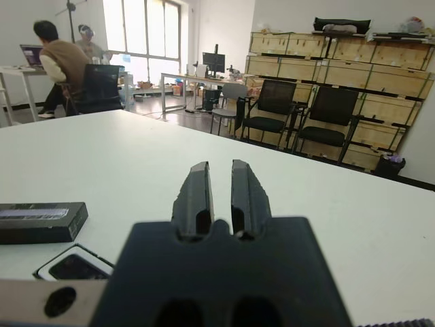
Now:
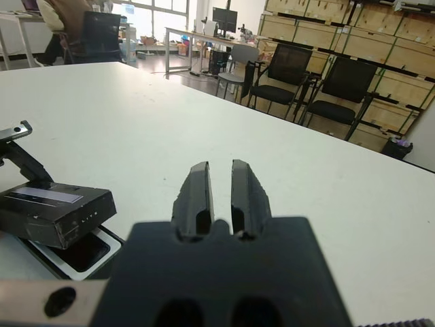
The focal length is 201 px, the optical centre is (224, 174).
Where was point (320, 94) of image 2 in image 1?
[309, 120]
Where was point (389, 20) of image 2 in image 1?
[363, 50]
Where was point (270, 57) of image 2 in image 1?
[258, 92]
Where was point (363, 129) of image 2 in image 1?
[354, 149]
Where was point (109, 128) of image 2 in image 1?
[115, 171]
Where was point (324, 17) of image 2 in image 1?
[304, 53]
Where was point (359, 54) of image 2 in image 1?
[340, 82]
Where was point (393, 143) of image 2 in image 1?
[386, 160]
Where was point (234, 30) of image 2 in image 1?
[223, 71]
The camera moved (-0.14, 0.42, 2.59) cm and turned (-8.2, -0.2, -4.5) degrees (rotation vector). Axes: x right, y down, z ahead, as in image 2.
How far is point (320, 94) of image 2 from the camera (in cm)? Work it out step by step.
Same point in image 1: (309, 120)
Lens distortion: small
With the camera's turn undone = (309, 120) rotated by (8.2, 0.2, 4.5) degrees = (319, 95)
Disparity in x = 319 - 320 = -1 px, too small to triangulate
Depth ≈ 237.2 cm
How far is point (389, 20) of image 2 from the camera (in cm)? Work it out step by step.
Same point in image 1: (363, 50)
Lens distortion: too large to triangulate
Depth ≈ 202.9 cm
